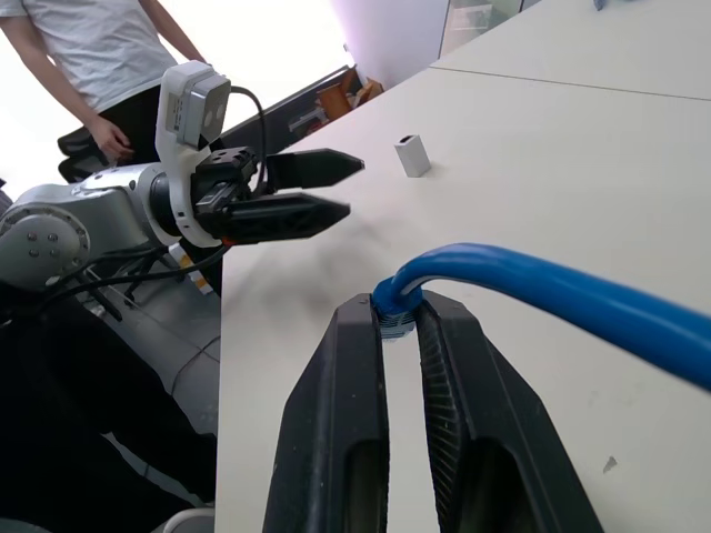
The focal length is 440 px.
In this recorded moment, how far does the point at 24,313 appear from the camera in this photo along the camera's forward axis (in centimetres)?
33.3

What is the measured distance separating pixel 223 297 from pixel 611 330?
372 millimetres

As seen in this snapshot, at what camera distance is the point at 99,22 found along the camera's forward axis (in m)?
1.01

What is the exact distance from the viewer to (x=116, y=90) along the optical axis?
1.05 metres

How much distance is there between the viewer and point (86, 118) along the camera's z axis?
1.07m

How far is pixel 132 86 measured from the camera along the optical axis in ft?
3.48

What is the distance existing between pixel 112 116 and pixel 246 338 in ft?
3.38

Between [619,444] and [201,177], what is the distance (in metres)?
0.27

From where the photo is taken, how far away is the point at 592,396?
17.8 centimetres

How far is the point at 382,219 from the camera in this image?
0.38 metres

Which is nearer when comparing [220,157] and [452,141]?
[220,157]

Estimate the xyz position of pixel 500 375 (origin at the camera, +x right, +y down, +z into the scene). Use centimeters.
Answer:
(2.3, 1.7, 6.9)

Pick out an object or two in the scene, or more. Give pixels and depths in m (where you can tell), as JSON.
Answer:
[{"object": "person", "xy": [100, 57], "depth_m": 1.025}, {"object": "cable", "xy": [533, 283]}]

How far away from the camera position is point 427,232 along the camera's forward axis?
33.1 centimetres

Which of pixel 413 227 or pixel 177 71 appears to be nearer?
pixel 177 71

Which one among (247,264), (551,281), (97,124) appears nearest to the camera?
(551,281)

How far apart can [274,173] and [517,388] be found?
318mm

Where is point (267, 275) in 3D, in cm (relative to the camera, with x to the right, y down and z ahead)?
(-7.4, 0.5, 39.1)
